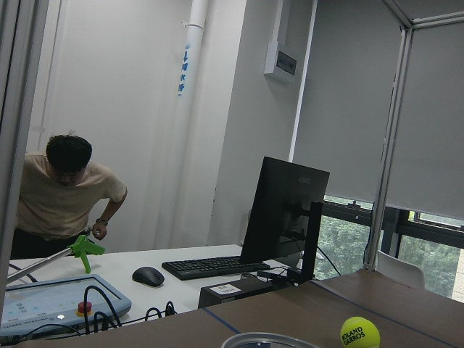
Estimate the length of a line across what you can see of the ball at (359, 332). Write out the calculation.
Real size ≈ 6.6 cm
Edges: (340, 332), (378, 332)
Size in the image = 378 - 340 = 38 px
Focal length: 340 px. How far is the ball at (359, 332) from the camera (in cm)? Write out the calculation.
Distance from the camera = focal length · real size / size in the image = 340 · 6.6 / 38 = 59.1 cm
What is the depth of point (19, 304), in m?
0.753
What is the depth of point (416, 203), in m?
2.310
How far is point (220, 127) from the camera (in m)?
2.419
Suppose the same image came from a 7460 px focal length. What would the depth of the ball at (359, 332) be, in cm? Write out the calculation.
Distance from the camera = focal length · real size / size in the image = 7460 · 6.6 / 38 = 1295.7 cm
